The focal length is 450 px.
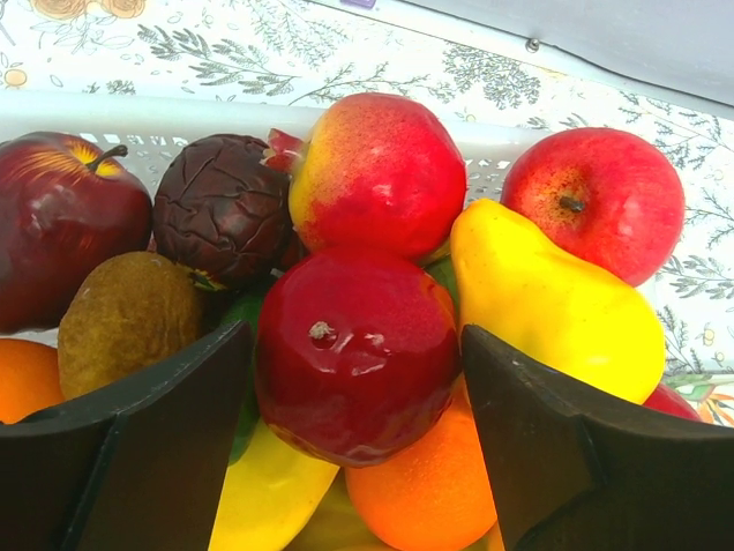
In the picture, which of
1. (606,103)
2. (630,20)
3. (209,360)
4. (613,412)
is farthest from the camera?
(606,103)

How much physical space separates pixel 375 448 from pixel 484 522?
89 millimetres

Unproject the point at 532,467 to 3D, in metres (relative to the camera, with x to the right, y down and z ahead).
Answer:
(0.034, 0.039, 0.091)

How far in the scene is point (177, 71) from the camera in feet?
1.01

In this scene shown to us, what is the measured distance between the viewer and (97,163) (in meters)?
0.19

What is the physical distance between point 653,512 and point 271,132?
17.0 centimetres

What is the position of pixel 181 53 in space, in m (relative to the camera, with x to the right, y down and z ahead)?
(-0.128, -0.153, 0.308)

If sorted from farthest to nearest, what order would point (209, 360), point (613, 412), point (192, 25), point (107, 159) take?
point (192, 25) > point (107, 159) > point (209, 360) > point (613, 412)

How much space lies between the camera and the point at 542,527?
0.283 ft

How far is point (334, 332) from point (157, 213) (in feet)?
0.37

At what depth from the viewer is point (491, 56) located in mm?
350

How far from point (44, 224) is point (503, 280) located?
16.9cm

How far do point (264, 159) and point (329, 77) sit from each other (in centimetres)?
16.9

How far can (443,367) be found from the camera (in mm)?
131

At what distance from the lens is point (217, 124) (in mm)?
207

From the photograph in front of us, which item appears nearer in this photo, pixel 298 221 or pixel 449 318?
pixel 449 318

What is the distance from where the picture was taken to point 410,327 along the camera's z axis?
0.13 m

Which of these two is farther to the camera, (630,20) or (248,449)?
(630,20)

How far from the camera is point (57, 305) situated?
181mm

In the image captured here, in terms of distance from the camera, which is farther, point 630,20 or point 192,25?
point 630,20

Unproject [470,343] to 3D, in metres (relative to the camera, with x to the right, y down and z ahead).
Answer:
(0.032, 0.021, 0.139)

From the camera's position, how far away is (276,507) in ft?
0.57

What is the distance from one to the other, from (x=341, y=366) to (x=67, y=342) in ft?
0.34
